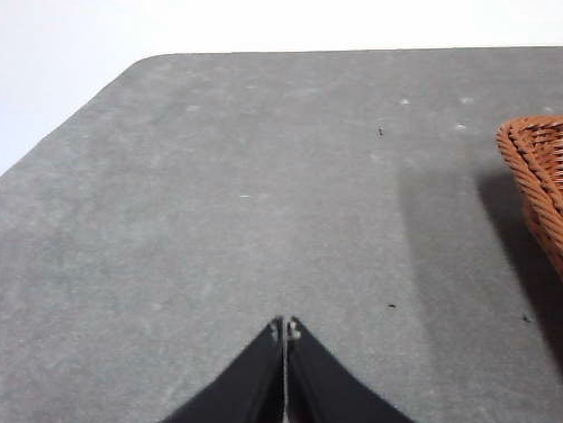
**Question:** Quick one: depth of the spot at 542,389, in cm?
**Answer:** 24.4 centimetres

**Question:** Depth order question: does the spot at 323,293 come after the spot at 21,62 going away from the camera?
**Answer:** no

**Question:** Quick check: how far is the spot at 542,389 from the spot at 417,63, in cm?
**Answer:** 51.1 centimetres

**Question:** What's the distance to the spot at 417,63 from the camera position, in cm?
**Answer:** 67.0 centimetres

